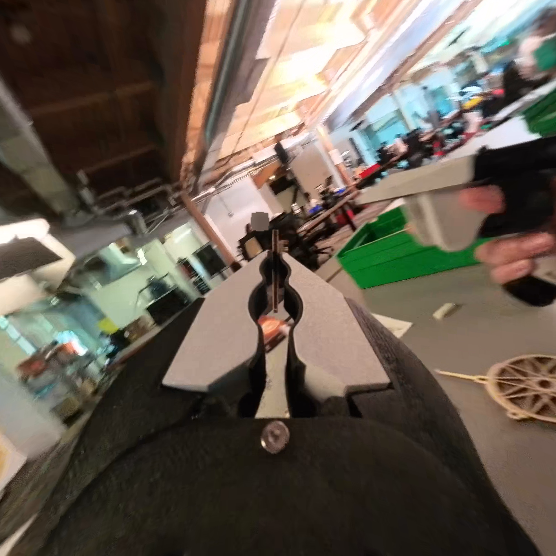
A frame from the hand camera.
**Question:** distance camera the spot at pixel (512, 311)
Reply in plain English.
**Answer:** It's 26.7 centimetres away.

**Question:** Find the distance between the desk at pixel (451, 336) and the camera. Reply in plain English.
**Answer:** About 28.6 centimetres.

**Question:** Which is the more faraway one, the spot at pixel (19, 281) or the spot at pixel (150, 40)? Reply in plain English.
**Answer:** I think the spot at pixel (150, 40).

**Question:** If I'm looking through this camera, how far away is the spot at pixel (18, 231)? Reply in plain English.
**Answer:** Around 45.1 centimetres.

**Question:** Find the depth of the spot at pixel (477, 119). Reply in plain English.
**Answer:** Somewhere near 409.6 centimetres.

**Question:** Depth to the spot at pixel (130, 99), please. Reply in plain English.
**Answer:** Approximately 325.4 centimetres.

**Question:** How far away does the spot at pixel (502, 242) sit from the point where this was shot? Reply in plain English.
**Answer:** Roughly 17.6 centimetres from the viewpoint.

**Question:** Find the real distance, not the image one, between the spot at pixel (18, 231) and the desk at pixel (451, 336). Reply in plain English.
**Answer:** Close to 75.0 centimetres.

